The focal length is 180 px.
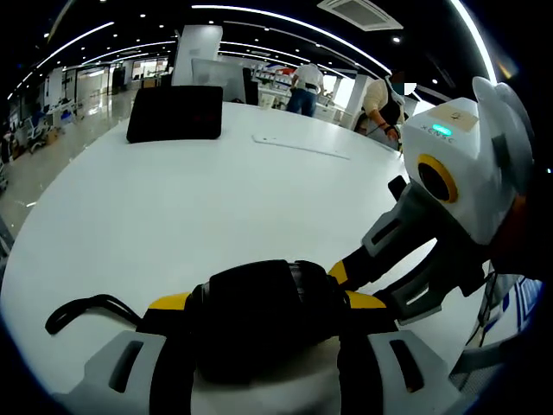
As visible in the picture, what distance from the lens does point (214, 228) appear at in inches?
7.75

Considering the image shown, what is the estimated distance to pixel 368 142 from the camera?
985 millimetres

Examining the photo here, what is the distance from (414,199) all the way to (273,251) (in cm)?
14.8

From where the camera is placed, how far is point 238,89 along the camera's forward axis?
3.474ft

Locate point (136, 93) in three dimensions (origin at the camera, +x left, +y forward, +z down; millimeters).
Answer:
(325, 275, -278)

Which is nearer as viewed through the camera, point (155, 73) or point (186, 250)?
point (186, 250)

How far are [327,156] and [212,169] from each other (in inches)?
13.21

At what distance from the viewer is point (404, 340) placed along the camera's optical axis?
4.6 centimetres

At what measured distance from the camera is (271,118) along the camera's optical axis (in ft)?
2.278

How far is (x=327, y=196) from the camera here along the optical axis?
0.316 metres

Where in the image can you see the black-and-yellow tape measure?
(259, 298)

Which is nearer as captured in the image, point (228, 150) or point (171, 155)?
point (171, 155)

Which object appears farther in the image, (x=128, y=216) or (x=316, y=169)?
(x=316, y=169)

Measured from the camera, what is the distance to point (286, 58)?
4.633 meters

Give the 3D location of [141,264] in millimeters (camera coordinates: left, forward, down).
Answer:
(126, 136, 51)

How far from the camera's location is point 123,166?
0.236 metres

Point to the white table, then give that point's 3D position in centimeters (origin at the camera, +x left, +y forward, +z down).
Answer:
(173, 207), at (12.4, 20.2, -0.3)

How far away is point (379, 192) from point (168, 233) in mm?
454

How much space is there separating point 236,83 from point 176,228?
4.075 feet
